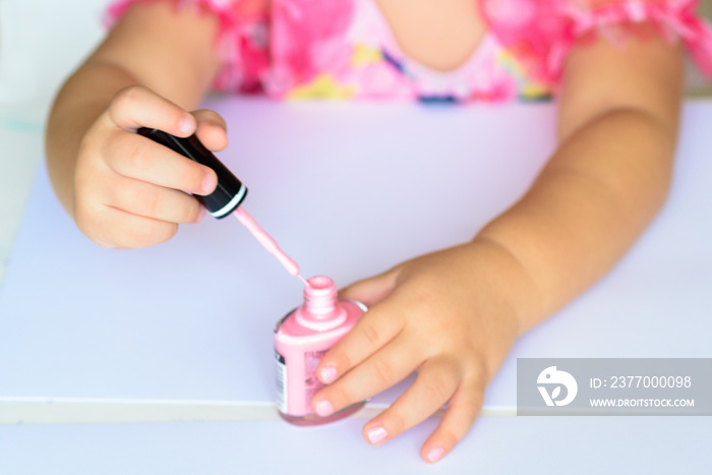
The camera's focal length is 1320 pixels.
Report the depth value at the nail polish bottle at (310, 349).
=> 427 mm, roughly.
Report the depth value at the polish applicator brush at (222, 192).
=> 421 mm, roughly.
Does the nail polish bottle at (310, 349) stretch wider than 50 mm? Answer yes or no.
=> No
